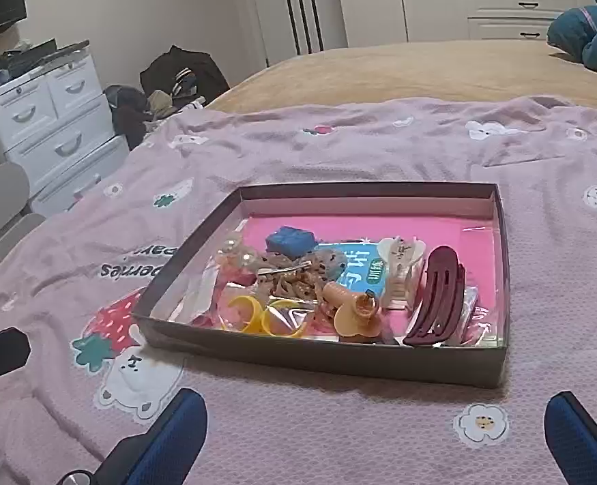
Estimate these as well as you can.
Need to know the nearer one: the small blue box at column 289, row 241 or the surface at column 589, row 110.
The small blue box at column 289, row 241 is closest.
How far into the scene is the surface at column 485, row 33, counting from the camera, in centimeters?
It's 223.8 centimeters away.
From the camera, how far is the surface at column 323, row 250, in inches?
The camera is 15.5 inches from the surface at column 323, row 250.
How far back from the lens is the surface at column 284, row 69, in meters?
The depth is 1.464 meters.
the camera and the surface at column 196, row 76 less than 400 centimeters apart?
Yes
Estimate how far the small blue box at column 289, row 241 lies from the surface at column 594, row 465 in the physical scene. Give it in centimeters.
approx 34.9 centimeters
